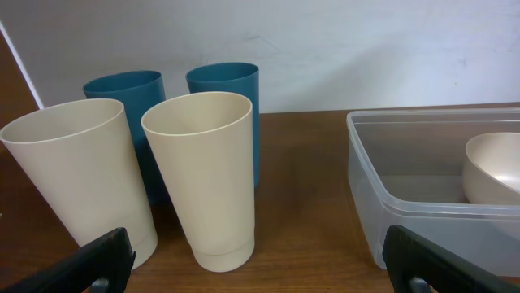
Query: Drag the blue cup seen at (x=134, y=92) horizontally toward the nearest side edge of the frame. Which of its sides is at the front, left or right?
Result: left
Query: Viewing the camera frame correctly, on which side of the gripper is the blue cup seen at (x=134, y=92), left or right?
Result: left
